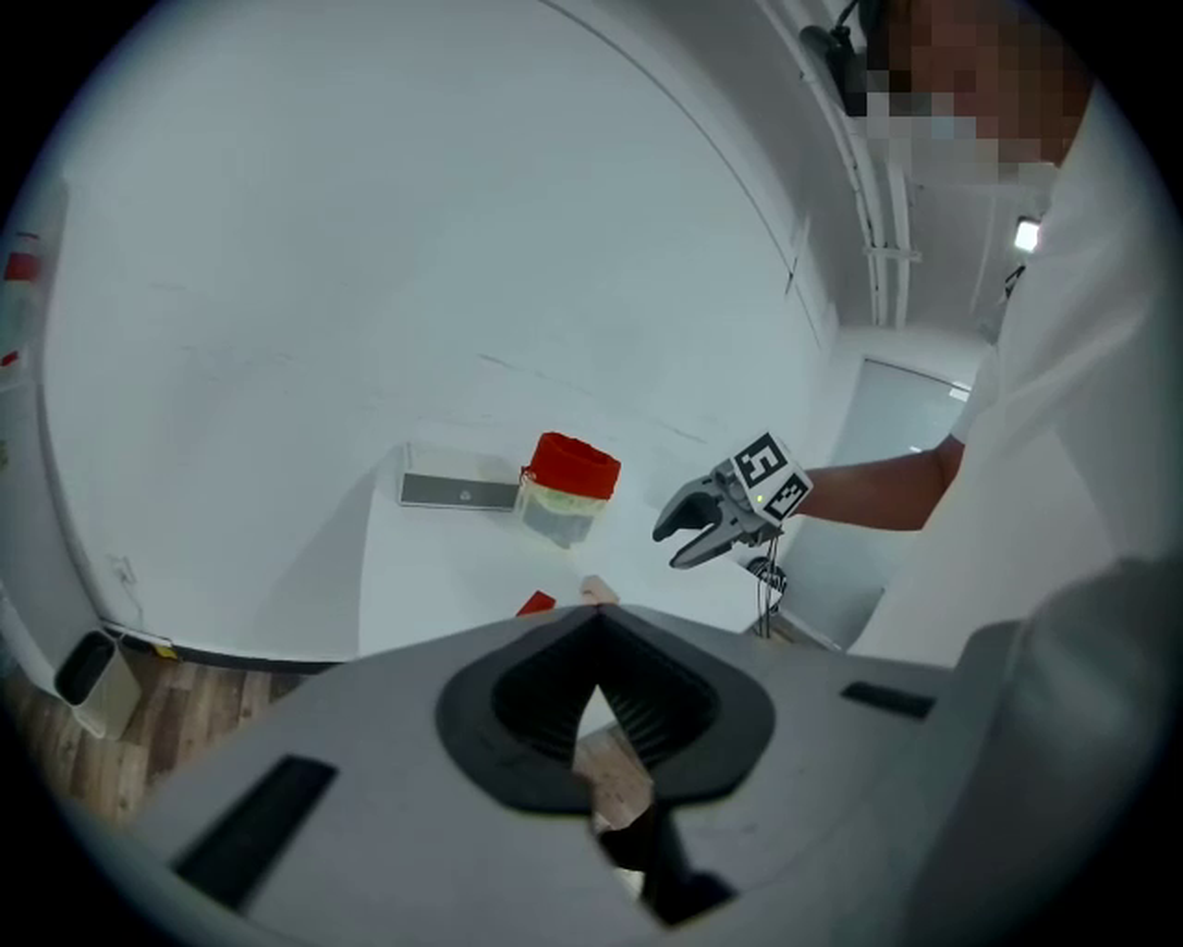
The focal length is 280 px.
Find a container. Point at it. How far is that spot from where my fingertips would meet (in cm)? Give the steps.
Where the fingertips would meet: pixel (615, 599), depth ≈ 11.0 cm
Container: pixel (568, 481), depth ≈ 50.0 cm
Ahead = object depth − fingertip depth = 50.0 − 11.0 = 39.0 cm
Right of the fingertips ≈ -5.9 cm
Down from the fingertips ≈ -3.5 cm
Straight-line distance = √(ahead² + right² + down²) = √(39.0² + (-5.9)² + (-3.5)²) = 39.6 cm
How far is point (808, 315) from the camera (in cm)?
141.8
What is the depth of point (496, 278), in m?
0.52
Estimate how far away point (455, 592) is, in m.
0.33
